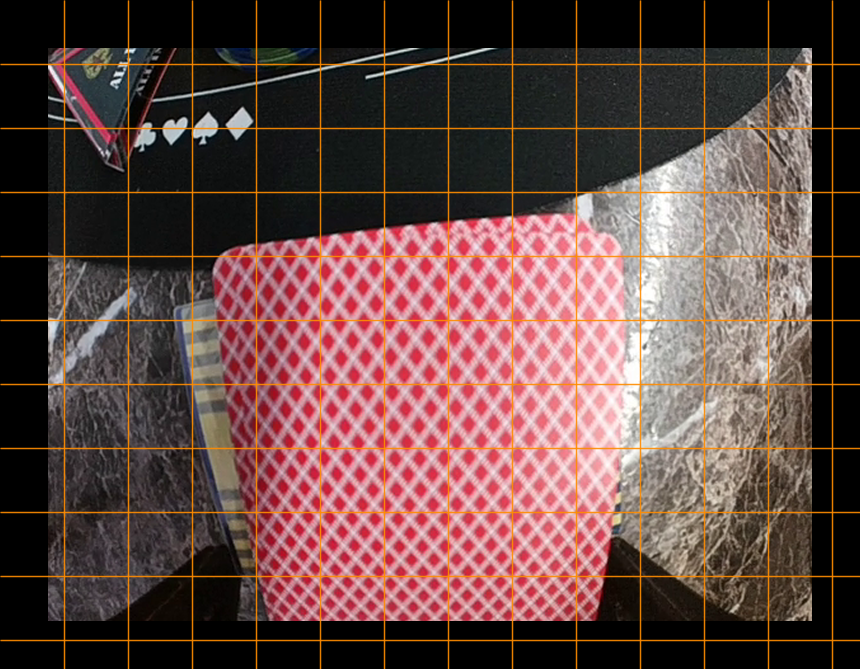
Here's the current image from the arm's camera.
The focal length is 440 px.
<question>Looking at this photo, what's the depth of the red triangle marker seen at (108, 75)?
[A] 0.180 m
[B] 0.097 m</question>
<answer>[B]</answer>
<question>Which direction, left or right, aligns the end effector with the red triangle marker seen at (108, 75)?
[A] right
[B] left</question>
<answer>[B]</answer>
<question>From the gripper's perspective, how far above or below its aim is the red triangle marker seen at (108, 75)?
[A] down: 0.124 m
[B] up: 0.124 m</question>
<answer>[B]</answer>
